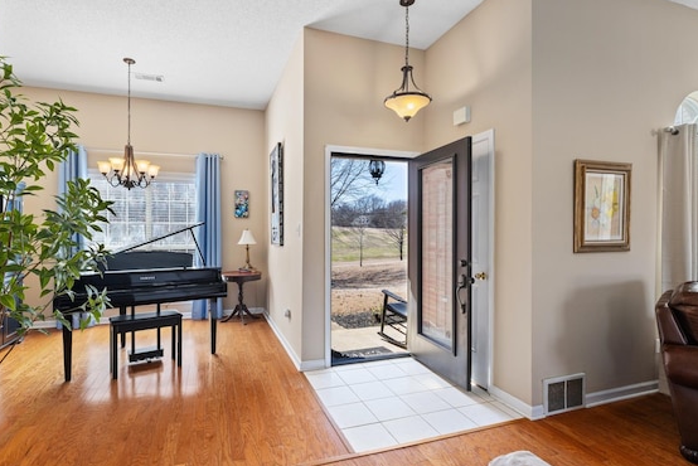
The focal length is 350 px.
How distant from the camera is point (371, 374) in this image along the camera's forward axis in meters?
3.26

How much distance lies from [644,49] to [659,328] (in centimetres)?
220

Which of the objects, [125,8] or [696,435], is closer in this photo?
[696,435]

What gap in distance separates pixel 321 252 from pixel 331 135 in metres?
1.14

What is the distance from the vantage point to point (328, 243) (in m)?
3.38

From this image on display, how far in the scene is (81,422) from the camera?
7.63ft

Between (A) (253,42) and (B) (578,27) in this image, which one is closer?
(B) (578,27)

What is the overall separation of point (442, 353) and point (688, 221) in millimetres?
2186

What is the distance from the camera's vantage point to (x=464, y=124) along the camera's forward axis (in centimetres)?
323

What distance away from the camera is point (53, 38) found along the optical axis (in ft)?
10.9

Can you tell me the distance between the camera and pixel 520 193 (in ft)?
8.67

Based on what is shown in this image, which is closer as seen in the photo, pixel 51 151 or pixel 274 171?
pixel 51 151

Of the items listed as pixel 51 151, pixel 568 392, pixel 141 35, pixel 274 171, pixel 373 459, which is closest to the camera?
pixel 51 151

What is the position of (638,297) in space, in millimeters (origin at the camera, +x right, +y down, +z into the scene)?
(2317, 526, 2944)

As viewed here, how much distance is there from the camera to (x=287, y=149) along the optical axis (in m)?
3.95

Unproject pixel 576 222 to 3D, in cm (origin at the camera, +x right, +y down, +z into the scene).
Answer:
(167, -8, 268)

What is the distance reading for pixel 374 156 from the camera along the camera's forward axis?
11.8ft

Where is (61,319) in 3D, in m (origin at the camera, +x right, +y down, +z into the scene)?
(-1.19, 0.36, 1.36)

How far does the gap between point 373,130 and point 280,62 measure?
57.6 inches

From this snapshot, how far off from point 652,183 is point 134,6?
181 inches

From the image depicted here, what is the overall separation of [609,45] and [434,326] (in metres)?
2.69

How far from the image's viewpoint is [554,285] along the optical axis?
2625 mm

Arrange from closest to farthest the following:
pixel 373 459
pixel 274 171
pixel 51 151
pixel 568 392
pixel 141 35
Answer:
pixel 51 151 → pixel 373 459 → pixel 568 392 → pixel 141 35 → pixel 274 171
